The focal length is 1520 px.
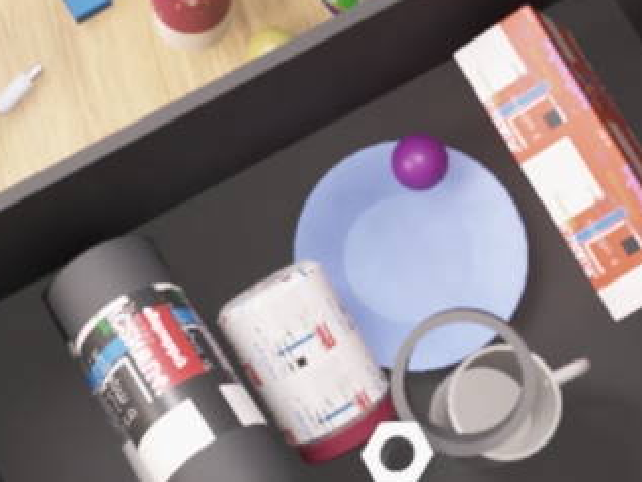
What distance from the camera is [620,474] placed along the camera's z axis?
43.69 inches

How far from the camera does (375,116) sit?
1.157 meters

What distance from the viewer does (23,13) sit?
1165 mm

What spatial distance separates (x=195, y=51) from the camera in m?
1.163

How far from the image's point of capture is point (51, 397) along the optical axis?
1.104 metres

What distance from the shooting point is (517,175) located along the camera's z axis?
1152 millimetres

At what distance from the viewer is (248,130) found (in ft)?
3.422

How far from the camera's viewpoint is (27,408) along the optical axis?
1102 mm
